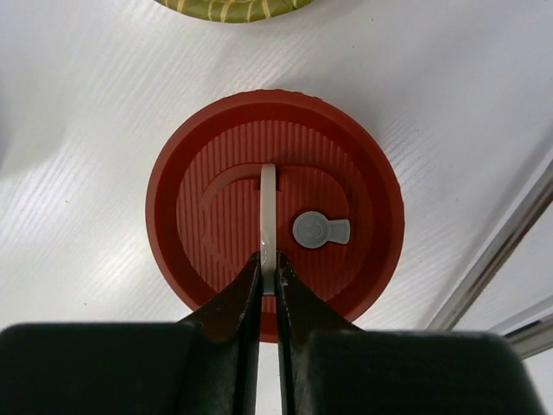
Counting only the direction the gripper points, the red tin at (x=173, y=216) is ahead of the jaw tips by 2.2 cm.
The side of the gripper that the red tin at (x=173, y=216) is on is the left.
